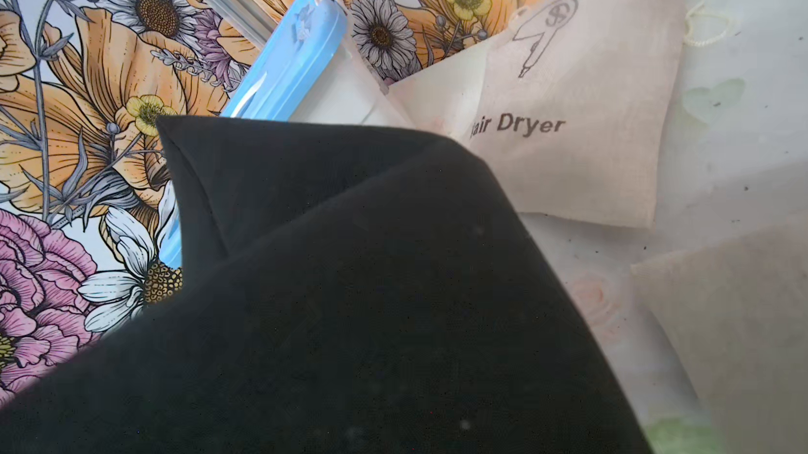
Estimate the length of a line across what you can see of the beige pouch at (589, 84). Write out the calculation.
True size: about 13.4 cm
Edge pixels: (486, 67), (669, 97)
Size in the image = sqrt((669 - 486)^2 + (97 - 67)^2) = 185 px
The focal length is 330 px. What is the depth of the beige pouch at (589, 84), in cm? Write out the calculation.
Depth = focal length * true size / size in the image = 330 * 13.4 / 185 = 23.9 cm
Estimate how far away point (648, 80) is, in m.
0.221
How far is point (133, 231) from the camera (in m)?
0.483
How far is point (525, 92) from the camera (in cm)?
24.3
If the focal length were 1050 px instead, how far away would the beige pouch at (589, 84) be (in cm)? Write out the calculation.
Depth = focal length * true size / size in the image = 1050 * 13.4 / 185 = 76.1 cm
